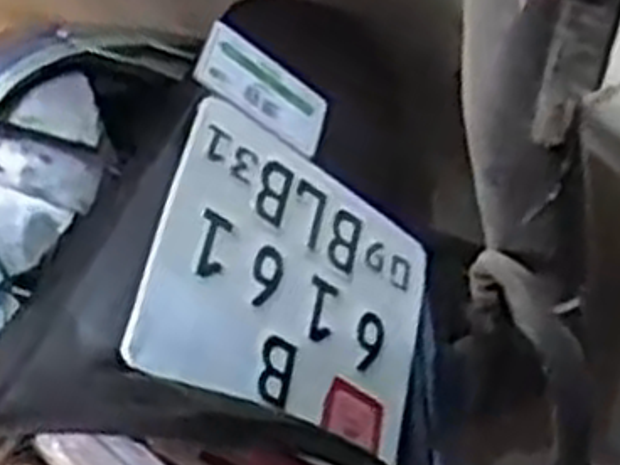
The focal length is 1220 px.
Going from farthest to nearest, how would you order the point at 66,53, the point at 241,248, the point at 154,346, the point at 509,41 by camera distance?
1. the point at 66,53
2. the point at 241,248
3. the point at 154,346
4. the point at 509,41

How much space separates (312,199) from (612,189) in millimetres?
262

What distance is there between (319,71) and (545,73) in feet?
1.020

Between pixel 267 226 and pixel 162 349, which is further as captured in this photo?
pixel 267 226

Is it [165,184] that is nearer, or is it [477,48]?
[477,48]

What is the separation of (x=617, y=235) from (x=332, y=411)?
31.5cm

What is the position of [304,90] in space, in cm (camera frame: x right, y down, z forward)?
(-0.3, -8.1, 68.9)

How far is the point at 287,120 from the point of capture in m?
0.677

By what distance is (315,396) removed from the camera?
2.058 ft

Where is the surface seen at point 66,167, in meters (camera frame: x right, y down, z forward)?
(-0.134, -0.036, 0.670)

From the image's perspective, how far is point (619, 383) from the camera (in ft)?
3.039

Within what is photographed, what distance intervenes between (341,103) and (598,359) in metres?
0.294

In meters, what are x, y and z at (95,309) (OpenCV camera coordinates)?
(-0.102, 0.036, 0.577)

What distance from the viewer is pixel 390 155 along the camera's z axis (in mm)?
822

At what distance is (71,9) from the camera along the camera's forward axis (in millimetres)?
888

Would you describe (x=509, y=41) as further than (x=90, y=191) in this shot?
No

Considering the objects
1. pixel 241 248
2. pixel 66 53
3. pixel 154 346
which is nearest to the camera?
pixel 154 346

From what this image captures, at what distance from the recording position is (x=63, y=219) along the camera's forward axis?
651mm

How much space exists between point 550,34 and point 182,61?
30.2 centimetres

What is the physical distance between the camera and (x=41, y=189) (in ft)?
2.167

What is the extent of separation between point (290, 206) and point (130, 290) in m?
0.114

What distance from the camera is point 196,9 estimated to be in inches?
33.00

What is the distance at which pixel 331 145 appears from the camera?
825 millimetres
